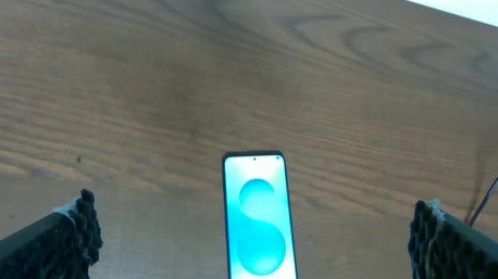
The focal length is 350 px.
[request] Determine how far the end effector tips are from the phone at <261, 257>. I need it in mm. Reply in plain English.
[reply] I'd put it at 315 millimeters.
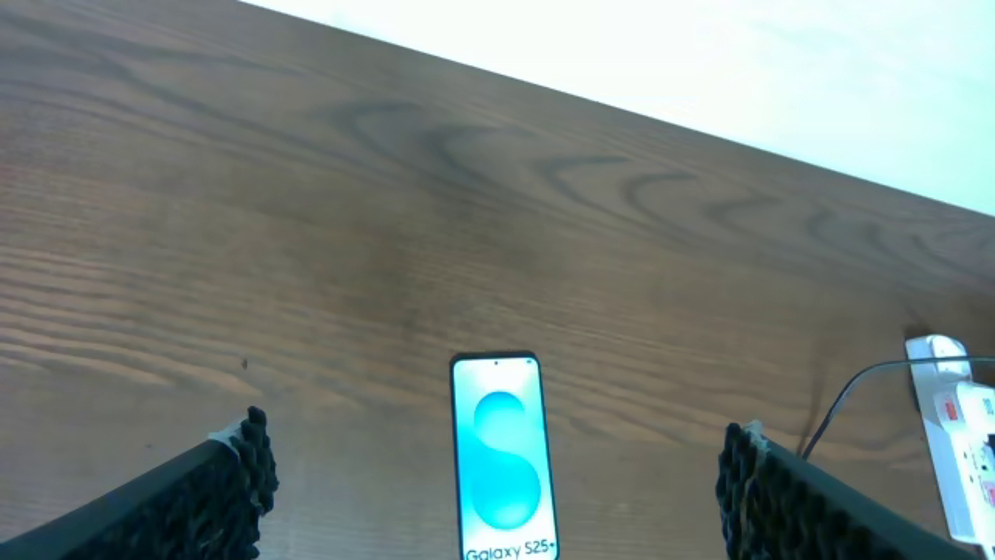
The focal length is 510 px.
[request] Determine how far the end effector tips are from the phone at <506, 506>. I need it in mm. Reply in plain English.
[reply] I'd put it at 315 millimeters.
